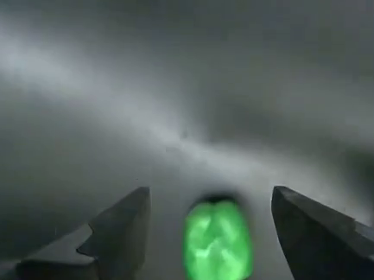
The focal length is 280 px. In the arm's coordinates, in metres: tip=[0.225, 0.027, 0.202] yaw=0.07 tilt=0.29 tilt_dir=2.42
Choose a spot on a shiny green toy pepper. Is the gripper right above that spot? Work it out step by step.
Shiny green toy pepper: at (217, 245)
Where the gripper would land: (241, 142)
Error right in the picture ≈ -0.017 m
Error up in the picture ≈ -0.092 m
Picture right, in the arm's axes = (cos(yaw), sin(yaw)) = (cos(0.07), sin(0.07)) = (0.998, 0.070)
Picture up, in the arm's axes = (-sin(yaw), cos(yaw)) = (-0.070, 0.998)
Move = error right · picture right + error up · picture up = -0.017 · (0.998, 0.070) + (-0.092) · (-0.070, 0.998) = (-0.011, -0.093) m
Goal = tip + move = (0.225, 0.027) + (-0.011, -0.093) = (0.214, -0.066) m
Distance to move = √((-0.011)² + (-0.093)²) = 0.094 m
Lined up (within 0.02 m)? 0.094 ≥ 0.02, so no
